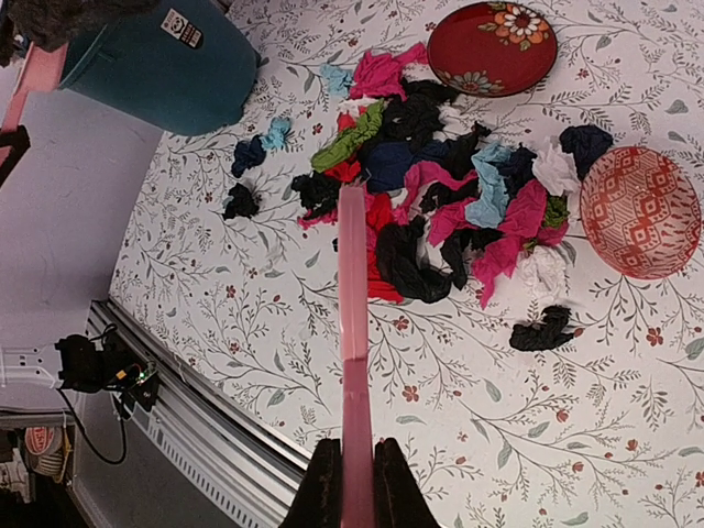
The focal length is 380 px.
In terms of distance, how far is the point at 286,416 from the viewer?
0.423 m

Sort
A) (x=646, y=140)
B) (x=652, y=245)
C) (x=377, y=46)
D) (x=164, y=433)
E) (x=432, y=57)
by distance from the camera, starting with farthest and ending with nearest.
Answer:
(x=164, y=433)
(x=377, y=46)
(x=432, y=57)
(x=646, y=140)
(x=652, y=245)

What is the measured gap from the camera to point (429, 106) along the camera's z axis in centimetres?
39.6

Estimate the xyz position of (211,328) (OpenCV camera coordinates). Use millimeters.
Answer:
(-201, 93, 502)

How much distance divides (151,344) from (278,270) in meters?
0.297

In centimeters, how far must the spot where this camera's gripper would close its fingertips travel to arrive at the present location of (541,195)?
28.2

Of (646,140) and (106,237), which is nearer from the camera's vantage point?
(646,140)

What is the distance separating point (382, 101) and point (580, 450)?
423 mm

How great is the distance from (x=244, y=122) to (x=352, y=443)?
0.562 m

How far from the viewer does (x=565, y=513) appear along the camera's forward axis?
268 millimetres

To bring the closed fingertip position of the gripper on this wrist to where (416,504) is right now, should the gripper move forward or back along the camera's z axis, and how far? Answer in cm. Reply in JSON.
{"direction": "back", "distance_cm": 3.1}

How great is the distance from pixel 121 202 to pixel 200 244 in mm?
323

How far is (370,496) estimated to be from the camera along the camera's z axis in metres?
0.072

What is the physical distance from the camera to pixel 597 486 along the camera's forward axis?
261 millimetres

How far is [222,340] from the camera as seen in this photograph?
0.488m

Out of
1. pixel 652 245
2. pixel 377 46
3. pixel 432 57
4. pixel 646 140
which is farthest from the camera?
pixel 377 46

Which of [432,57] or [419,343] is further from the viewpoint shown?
[432,57]

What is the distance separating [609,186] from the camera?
29.1 centimetres

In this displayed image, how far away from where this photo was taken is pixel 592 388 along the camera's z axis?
0.938 feet

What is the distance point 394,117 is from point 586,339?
306 millimetres

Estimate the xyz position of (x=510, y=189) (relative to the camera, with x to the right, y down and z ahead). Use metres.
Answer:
(0.149, -0.069, 0.331)

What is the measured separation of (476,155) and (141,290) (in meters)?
0.583

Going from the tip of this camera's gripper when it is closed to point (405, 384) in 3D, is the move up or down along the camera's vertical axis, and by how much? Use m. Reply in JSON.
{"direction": "down", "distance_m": 0.072}

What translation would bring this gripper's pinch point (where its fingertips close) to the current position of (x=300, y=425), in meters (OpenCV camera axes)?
(-0.064, 0.139, 0.319)

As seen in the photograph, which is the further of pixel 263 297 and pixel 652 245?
pixel 263 297

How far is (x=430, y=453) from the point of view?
34.2 cm

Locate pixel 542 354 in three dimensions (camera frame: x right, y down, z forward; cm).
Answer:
(17.7, 8.6, 31.4)
